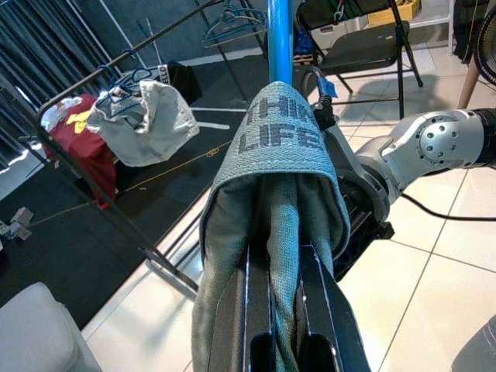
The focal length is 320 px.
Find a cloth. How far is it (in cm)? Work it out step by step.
Location: (143, 128)
Edge pixels: (124, 99), (172, 154)
Size in the image = √((172 − 124)² + (154 − 99)²) = 73 px
True size ≈ 24.4 cm
Distance from the camera = focal length × true size ÷ size in the image = 320 × 24.4 ÷ 73 = 107.0 cm
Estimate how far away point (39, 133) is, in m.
0.921
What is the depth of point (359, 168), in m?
0.283
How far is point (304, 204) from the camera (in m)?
0.098
